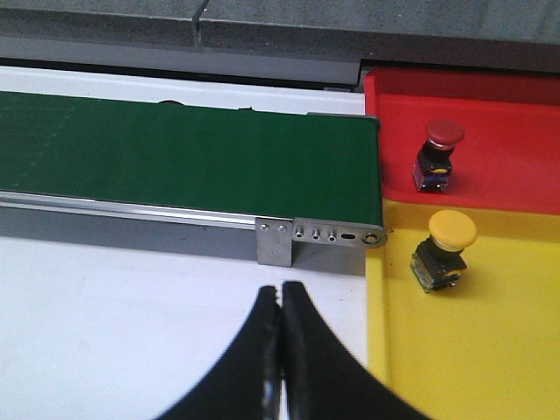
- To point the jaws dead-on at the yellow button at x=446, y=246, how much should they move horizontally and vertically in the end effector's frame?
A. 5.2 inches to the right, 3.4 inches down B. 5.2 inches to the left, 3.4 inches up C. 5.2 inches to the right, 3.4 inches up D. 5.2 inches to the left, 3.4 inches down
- A
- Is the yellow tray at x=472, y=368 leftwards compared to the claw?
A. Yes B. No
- B
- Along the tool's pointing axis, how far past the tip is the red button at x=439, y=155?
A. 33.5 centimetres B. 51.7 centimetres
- A
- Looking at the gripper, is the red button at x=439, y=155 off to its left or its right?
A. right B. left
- A
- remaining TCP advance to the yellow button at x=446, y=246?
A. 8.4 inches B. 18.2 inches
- A
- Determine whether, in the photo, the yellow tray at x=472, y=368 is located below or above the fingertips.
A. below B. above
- A
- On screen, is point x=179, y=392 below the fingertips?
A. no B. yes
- B
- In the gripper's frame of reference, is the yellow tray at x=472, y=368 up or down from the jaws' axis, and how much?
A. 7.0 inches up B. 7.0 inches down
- B
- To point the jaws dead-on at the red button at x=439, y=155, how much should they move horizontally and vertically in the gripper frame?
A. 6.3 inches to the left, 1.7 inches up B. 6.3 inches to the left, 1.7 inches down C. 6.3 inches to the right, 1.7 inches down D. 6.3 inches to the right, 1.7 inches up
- C
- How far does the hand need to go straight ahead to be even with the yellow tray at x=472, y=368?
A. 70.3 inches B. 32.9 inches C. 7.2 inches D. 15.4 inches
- C
